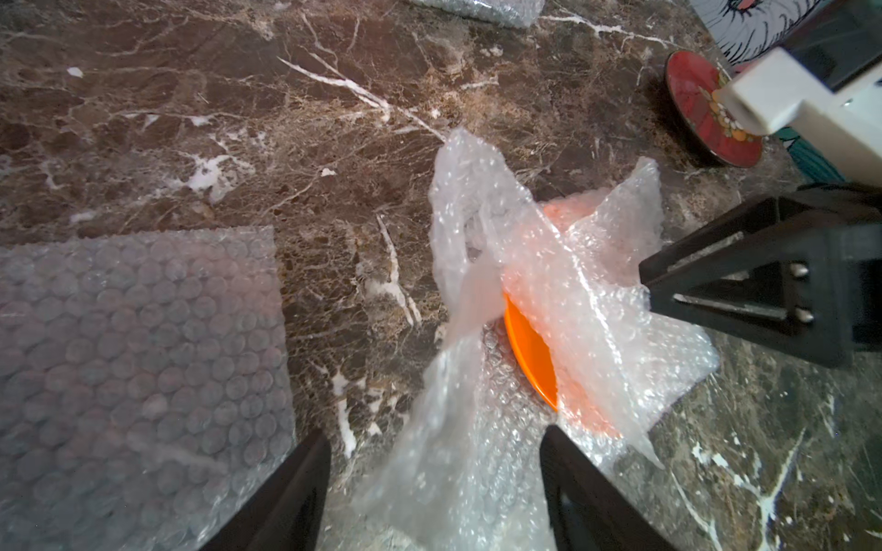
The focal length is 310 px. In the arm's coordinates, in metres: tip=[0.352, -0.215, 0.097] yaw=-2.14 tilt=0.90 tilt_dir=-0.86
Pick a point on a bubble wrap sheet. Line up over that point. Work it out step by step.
Bubble wrap sheet: at (148, 412)
Where the gripper would land: (382, 423)
Error right in the picture ≈ -0.104 m
Error up in the picture ≈ 0.007 m
Picture right, in the arm's axes = (cos(yaw), sin(yaw)) = (cos(-2.14), sin(-2.14)) = (-0.539, -0.842)
Picture up, in the arm's axes = (-sin(yaw), cos(yaw)) = (0.842, -0.539)
Move = error right * picture right + error up * picture up = -0.104 * (-0.539, -0.842) + 0.007 * (0.842, -0.539) = (0.062, 0.084) m
New position = tip + move = (0.352, -0.215) + (0.062, 0.084) = (0.414, -0.131) m
Length of the move = sqrt(0.062^2 + 0.084^2) = 0.104 m
Lined up before moving (within 0.02 m)? 0.104 >= 0.02, so no
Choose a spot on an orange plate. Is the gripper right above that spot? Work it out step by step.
Orange plate: at (528, 345)
Where the gripper would land: (382, 423)
Error right in the picture ≈ 0.085 m
Error up in the picture ≈ 0.040 m
Picture right, in the arm's axes = (cos(yaw), sin(yaw)) = (cos(-2.14), sin(-2.14)) = (-0.539, -0.842)
Picture up, in the arm's axes = (-sin(yaw), cos(yaw)) = (0.842, -0.539)
Move = error right * picture right + error up * picture up = 0.085 * (-0.539, -0.842) + 0.040 * (0.842, -0.539) = (-0.012, -0.093) m
New position = tip + move = (0.352, -0.215) + (-0.012, -0.093) = (0.340, -0.308) m
Length of the move = sqrt((-0.012)^2 + (-0.093)^2) = 0.094 m
Lined up (within 0.02 m)? 0.094 >= 0.02, so no
